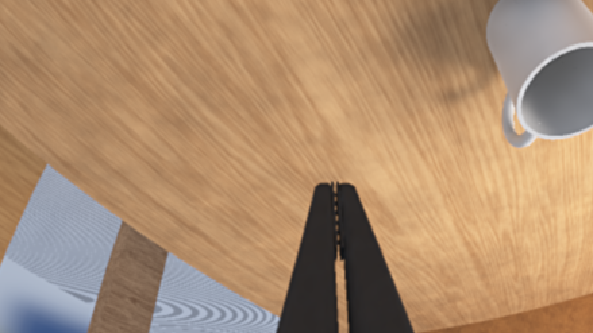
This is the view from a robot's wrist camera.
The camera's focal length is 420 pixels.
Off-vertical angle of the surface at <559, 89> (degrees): 0
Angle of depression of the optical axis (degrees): 38
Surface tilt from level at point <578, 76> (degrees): 90
